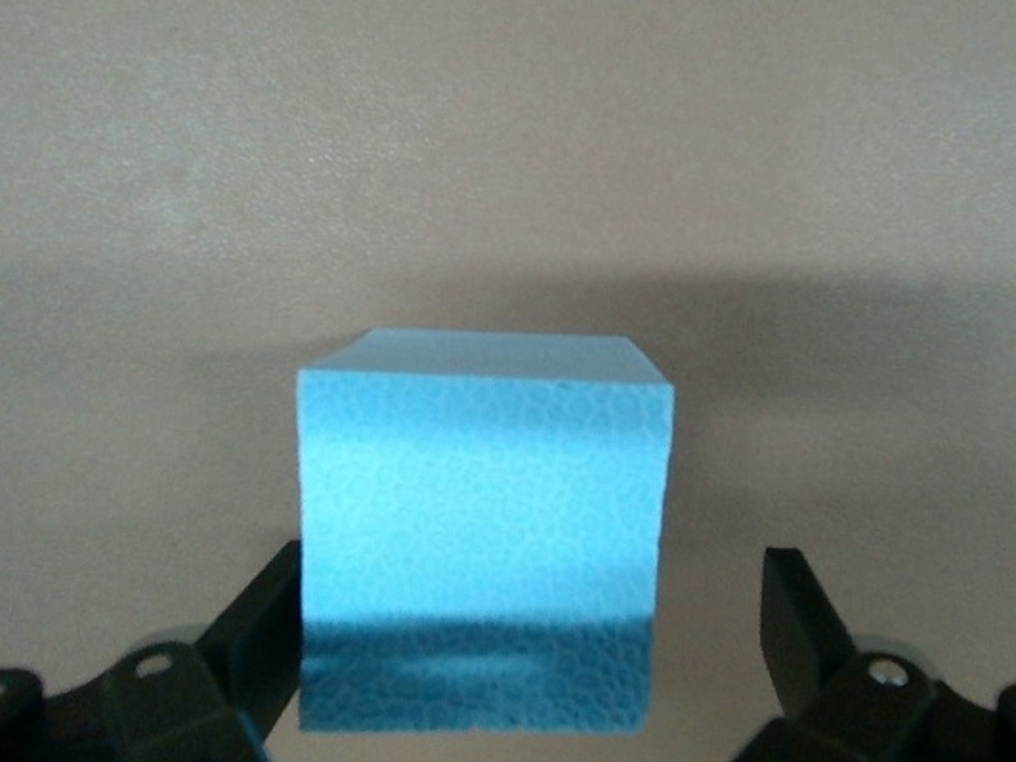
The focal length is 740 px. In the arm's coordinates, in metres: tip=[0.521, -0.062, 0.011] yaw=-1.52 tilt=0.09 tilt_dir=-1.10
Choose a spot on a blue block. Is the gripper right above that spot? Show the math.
Blue block: at (482, 474)
Going straight down, the gripper lands at: (545, 591)
Gap right in the image: about -0.010 m
Gap up in the image: about 0.040 m
Image right, in the arm's axes = (cos(yaw), sin(yaw)) = (cos(-1.52), sin(-1.52)) = (0.051, -0.999)
Image up, in the arm's axes = (-sin(yaw), cos(yaw)) = (0.999, 0.051)
Move = gap right * image right + gap up * image up = -0.010 * (0.051, -0.999) + 0.040 * (0.999, 0.051) = (0.039, 0.012) m
Target = tip + move = (0.521, -0.062) + (0.039, 0.012) = (0.560, -0.050) m
Length of the move = sqrt(0.039^2 + 0.012^2) = 0.041 m
Lined up (within 0.02 m)? 0.041 >= 0.02, so no
